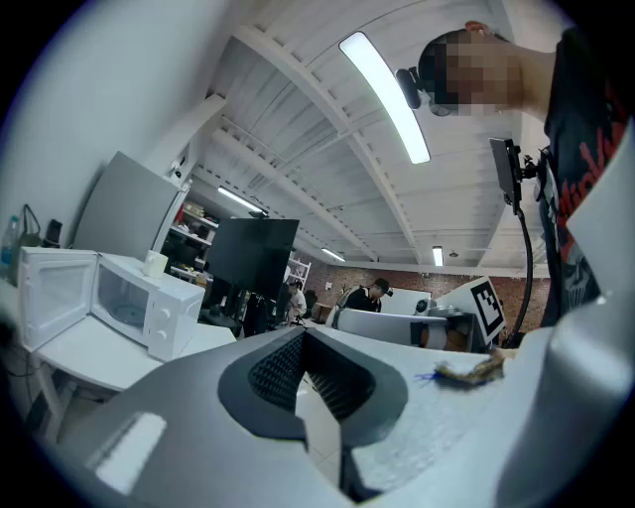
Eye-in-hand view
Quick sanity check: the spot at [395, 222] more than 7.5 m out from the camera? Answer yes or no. No
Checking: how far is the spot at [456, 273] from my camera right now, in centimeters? 355.5 cm
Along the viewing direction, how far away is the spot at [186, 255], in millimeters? 2325 mm
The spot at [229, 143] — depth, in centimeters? 182.9 cm
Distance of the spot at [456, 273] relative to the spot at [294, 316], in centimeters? 487.1 cm
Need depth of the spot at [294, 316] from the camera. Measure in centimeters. 354.3 cm
